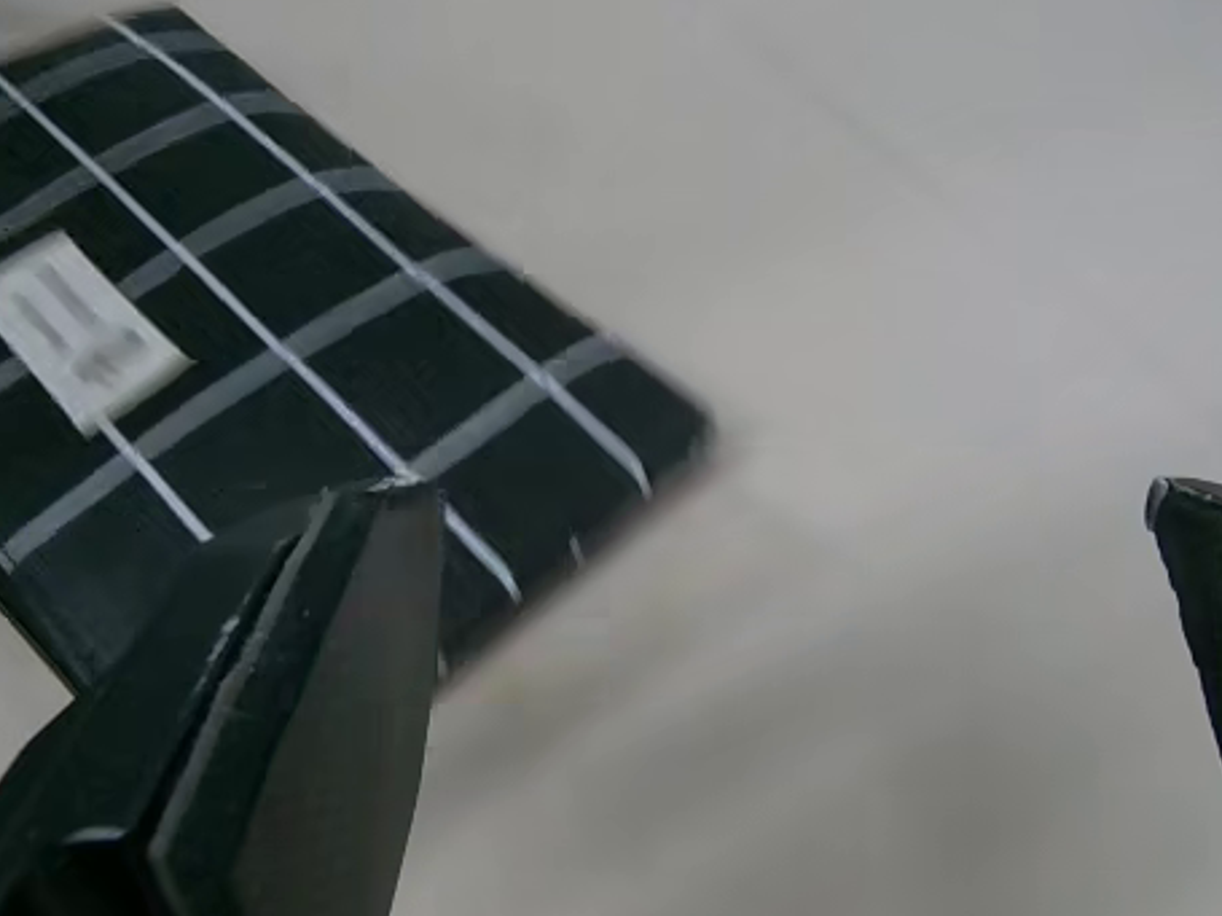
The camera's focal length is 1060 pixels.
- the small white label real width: 0.026 meters
